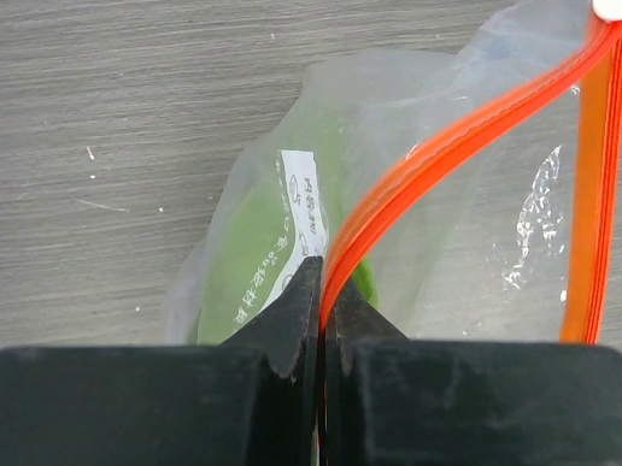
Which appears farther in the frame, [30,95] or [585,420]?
[30,95]

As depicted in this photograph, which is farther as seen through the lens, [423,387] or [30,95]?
[30,95]

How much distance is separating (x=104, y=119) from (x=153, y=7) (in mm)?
94

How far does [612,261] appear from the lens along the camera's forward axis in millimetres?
351

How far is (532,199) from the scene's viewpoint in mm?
355

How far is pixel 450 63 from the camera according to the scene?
35.4 cm

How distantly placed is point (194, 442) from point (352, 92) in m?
0.345

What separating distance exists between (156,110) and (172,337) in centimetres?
16.7

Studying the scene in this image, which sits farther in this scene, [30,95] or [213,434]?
[30,95]

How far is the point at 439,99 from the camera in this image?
340 mm

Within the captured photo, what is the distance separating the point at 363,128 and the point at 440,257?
112 millimetres

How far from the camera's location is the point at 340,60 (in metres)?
0.355

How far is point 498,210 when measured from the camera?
0.354 metres

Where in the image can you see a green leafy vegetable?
[258,252]

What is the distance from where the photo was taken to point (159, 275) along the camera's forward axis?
1.132ft

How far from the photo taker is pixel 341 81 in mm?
353

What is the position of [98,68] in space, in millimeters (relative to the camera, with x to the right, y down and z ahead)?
(-159, -123, 351)

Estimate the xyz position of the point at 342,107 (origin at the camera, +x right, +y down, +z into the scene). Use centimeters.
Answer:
(2.4, -9.4, 34.9)
